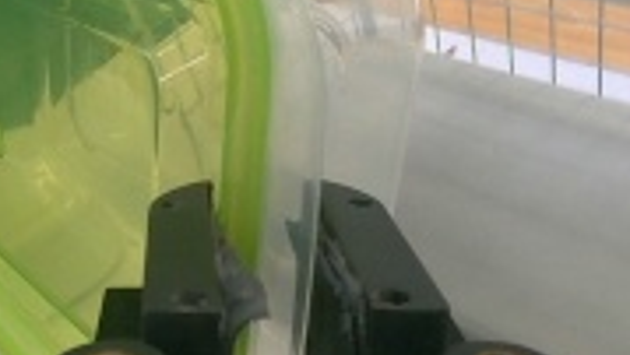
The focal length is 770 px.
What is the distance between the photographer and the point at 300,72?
0.089m

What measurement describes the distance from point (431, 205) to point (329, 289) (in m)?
0.319

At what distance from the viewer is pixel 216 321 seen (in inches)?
2.87

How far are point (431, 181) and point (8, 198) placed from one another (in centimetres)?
26.3

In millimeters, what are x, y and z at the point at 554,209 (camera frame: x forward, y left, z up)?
(381, -110, -15)

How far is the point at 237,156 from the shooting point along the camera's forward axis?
9.2 centimetres

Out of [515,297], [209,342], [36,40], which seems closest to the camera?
[209,342]

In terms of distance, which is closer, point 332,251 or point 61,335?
point 332,251

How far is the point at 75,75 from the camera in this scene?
0.543 feet

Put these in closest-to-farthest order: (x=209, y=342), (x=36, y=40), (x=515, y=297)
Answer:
(x=209, y=342)
(x=36, y=40)
(x=515, y=297)

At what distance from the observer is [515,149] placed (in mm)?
415

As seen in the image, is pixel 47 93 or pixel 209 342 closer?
pixel 209 342

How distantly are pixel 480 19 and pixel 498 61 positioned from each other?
3.1 centimetres

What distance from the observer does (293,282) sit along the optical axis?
0.094m

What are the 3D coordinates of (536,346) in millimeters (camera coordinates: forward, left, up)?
(334, -91, -71)

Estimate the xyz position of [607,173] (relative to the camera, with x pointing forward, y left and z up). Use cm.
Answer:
(38.8, -13.6, 0.1)

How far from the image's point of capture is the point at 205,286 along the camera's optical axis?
3.02 inches

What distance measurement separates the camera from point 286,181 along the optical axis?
9.1cm

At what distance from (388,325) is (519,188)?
1.099 ft

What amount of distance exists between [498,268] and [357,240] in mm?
289

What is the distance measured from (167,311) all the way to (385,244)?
0.028 m

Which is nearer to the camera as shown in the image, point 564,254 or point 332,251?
point 332,251

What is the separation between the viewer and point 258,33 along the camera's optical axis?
0.087 meters
